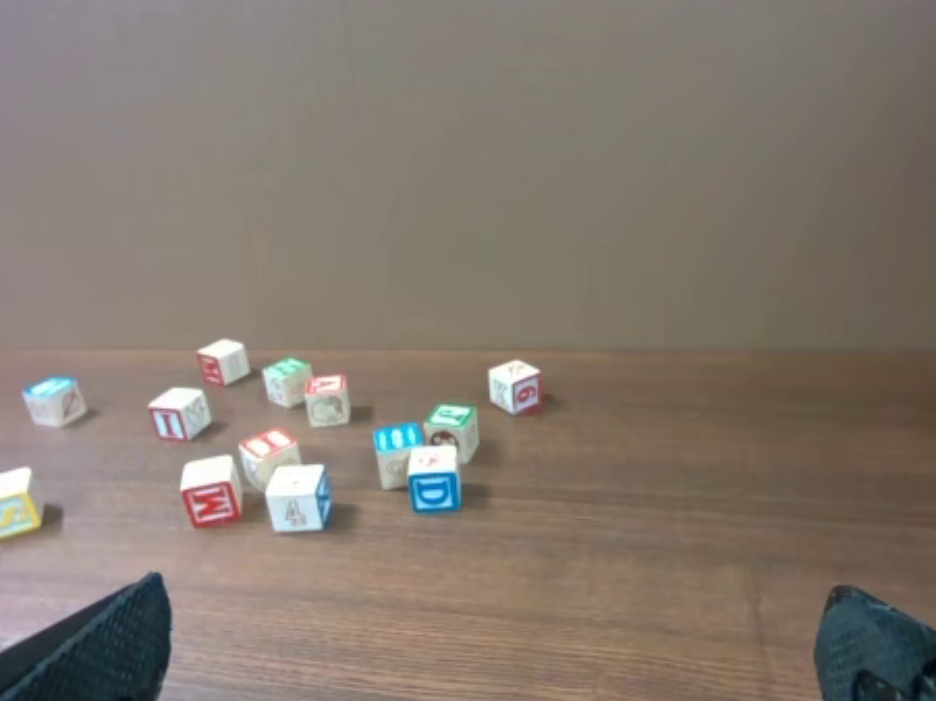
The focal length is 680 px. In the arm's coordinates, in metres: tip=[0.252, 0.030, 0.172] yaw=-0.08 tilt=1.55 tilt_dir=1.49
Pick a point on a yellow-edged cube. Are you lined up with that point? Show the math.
Yellow-edged cube: at (9, 511)
Spot straight below the gripper: below the picture
Offset right in the picture ≈ -0.316 m
Offset up in the picture ≈ 0.268 m
Picture right, in the arm's axes = (cos(yaw), sin(yaw)) = (cos(-0.08), sin(-0.08)) = (0.997, -0.080)
Picture up, in the arm's axes = (-sin(yaw), cos(yaw)) = (0.080, 0.997)
Move = offset right × picture right + offset up × picture up = -0.316 × (0.997, -0.080) + 0.268 × (0.080, 0.997) = (-0.294, 0.292) m
Target = tip + move = (0.252, 0.030) + (-0.294, 0.292) = (-0.042, 0.322) m
Distance to move = √((-0.294)² + 0.292²) = 0.414 m
Lined up (within 0.02 m)? 0.414 ≥ 0.02, so no
